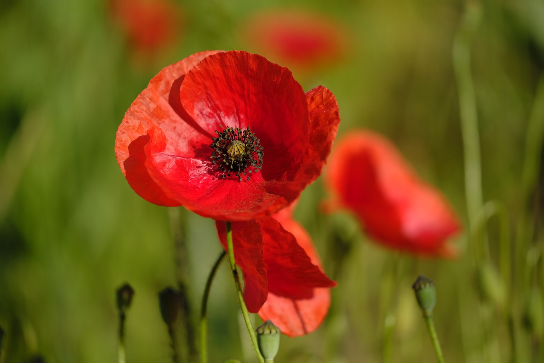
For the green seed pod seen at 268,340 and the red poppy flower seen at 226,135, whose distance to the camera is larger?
the red poppy flower
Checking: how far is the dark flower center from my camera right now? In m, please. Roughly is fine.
0.27 metres
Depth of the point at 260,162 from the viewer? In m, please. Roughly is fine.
0.28 metres
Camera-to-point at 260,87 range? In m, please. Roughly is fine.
0.26 metres
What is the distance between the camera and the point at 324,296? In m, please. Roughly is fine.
0.27 metres
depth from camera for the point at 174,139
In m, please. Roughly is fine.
0.27 metres
